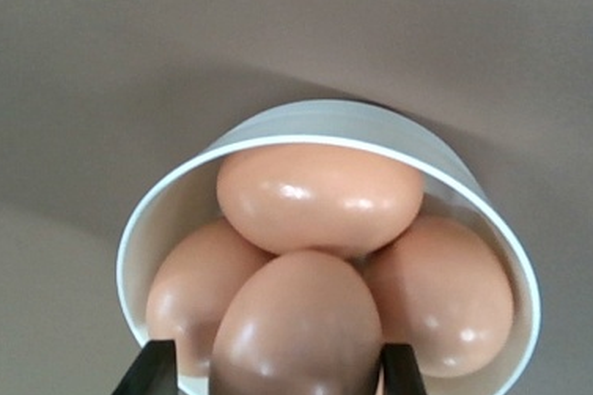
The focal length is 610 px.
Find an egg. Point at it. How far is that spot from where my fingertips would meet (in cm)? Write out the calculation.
Where the fingertips would meet: pixel (281, 373), depth ≈ 16.4 cm
Egg: pixel (337, 200), depth ≈ 16.3 cm
Forward = object depth - fingertip depth = 16.3 - 16.4 = -0.1 cm
Right of the fingertips ≈ 1.5 cm
Down from the fingertips ≈ -4.7 cm
Total distance = sqrt(forward^2 + right^2 + down^2) = sqrt((-0.1)^2 + 1.5^2 + (-4.7)^2) = 4.9 cm
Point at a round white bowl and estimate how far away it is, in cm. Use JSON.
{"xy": [180, 203], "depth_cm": 18.8}
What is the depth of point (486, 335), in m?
0.166
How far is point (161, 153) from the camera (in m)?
0.210
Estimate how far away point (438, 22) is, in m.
0.174
